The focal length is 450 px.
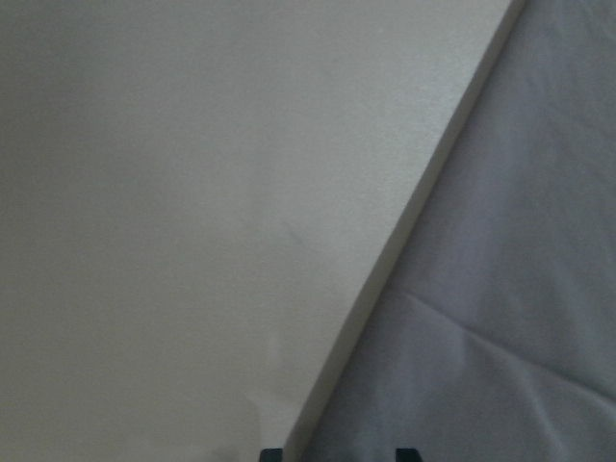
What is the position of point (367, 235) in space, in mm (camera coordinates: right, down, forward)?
(24, 1, 184)

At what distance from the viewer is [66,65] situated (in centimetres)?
15.1

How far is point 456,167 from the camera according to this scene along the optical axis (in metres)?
0.199

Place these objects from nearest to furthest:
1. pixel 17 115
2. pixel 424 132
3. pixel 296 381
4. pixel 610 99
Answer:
pixel 17 115, pixel 296 381, pixel 424 132, pixel 610 99

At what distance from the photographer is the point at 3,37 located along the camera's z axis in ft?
0.476

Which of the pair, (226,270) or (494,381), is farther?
(494,381)

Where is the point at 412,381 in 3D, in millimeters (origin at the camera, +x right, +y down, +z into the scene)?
(43, 62, 187)

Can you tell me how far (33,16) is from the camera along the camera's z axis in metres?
0.148

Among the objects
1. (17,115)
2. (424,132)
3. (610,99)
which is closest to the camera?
(17,115)

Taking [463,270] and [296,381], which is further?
[463,270]

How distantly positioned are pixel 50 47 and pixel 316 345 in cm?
14.1

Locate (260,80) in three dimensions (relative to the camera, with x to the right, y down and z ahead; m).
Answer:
(-0.019, -0.059, 0.172)

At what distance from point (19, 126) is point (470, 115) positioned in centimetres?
17.8

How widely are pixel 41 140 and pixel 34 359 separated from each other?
0.234ft

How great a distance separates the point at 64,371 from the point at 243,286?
0.064 metres

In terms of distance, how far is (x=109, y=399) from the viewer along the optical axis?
0.491 feet

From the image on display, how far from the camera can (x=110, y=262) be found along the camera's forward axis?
152mm

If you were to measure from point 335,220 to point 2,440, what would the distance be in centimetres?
13.4

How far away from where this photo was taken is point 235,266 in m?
0.166

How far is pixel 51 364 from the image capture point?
0.475 feet

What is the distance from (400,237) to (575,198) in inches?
3.92

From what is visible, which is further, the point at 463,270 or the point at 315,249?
the point at 463,270

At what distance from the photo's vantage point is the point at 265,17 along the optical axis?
0.570 ft
